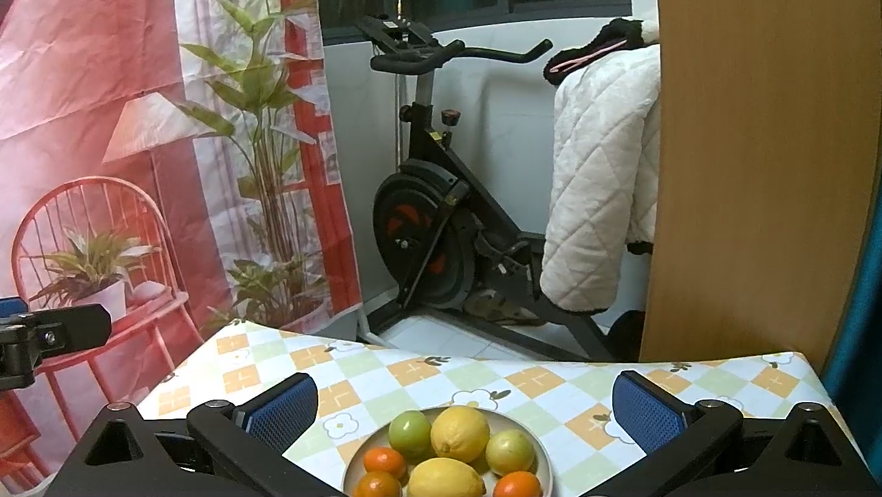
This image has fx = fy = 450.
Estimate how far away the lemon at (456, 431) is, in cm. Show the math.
True size ≈ 5.4 cm
Opposite edges: (432, 426), (488, 439)
Size in pixels = √((488 - 432)² + (439 - 426)²) = 57 px
Distance from the camera = focal length × true size / size in pixels = 450 × 5.4 / 57 = 42.6 cm
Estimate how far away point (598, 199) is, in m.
0.782
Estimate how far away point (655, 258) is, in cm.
63.8
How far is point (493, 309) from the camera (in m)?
1.556
